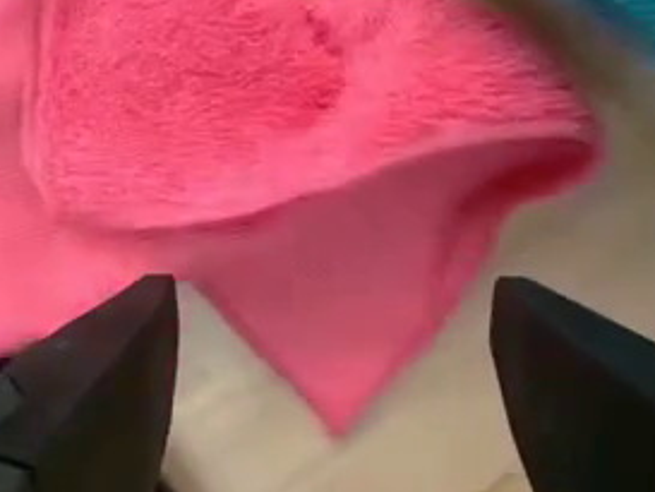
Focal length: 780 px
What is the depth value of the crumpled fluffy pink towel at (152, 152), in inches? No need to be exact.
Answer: Measured from the camera, the crumpled fluffy pink towel at (152, 152) is 8 inches away.
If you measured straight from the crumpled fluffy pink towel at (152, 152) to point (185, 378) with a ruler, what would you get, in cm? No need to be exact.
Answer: The estimated distance from point (185, 378) to the crumpled fluffy pink towel at (152, 152) is 9 centimeters.
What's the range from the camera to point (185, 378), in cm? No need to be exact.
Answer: In this image, the depth of point (185, 378) is roughly 27 centimeters.
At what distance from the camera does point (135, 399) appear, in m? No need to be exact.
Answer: From the viewpoint of this photo, point (135, 399) is 0.08 meters away.
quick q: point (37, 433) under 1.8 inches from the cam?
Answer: no
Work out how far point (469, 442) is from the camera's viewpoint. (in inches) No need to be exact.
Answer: Point (469, 442) has a depth from the camera of 10 inches.
